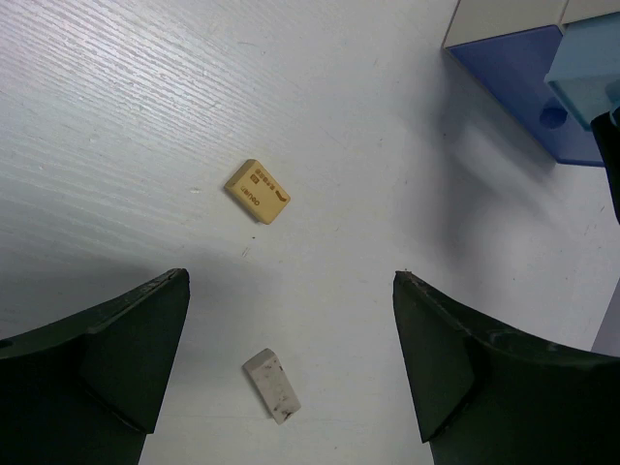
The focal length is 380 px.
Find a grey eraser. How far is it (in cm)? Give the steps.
Location: (271, 385)
Opposite edges: (259, 394), (287, 377)
Apparent size = √((287 - 259)² + (394 - 377)²) = 33 px
Actual size ≈ 2.2 cm
Distance from the camera = focal length × actual size / apparent size = 380 × 2.2 / 33 = 25.3 cm
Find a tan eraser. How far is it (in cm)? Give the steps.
Location: (258, 191)
Opposite edges: (236, 170), (279, 213)
Apparent size = √((279 - 236)² + (213 - 170)²) = 61 px
Actual size ≈ 3.4 cm
Distance from the camera = focal length × actual size / apparent size = 380 × 3.4 / 61 = 21.2 cm
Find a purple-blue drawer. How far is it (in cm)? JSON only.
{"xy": [523, 87], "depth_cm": 28.6}
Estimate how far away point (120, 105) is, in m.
0.179
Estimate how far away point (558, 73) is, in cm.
20.9
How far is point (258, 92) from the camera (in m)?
0.213
